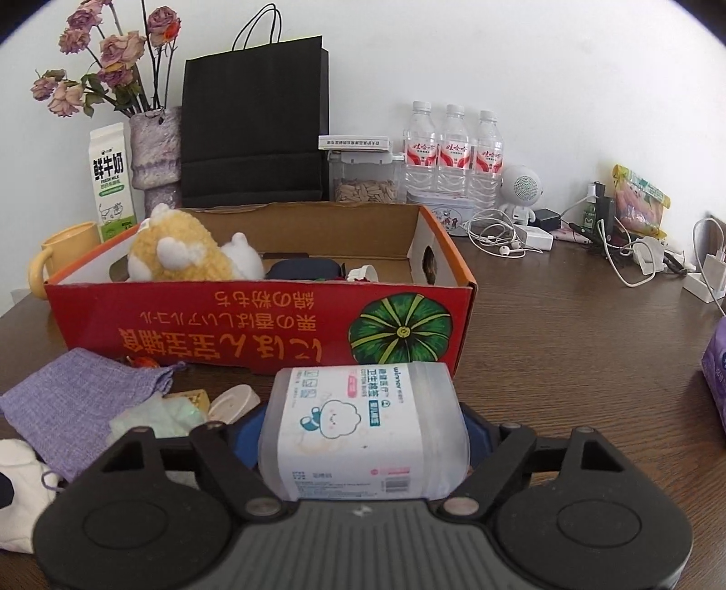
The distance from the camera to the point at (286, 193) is fifty centimetres.
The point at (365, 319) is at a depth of nineteen centimetres.
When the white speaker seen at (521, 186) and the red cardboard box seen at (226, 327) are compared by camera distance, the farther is the white speaker.
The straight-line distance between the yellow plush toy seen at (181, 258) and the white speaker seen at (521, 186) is fifty-seven centimetres.
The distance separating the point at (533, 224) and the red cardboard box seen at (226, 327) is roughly sixty centimetres.
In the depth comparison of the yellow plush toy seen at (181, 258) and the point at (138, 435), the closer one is the point at (138, 435).
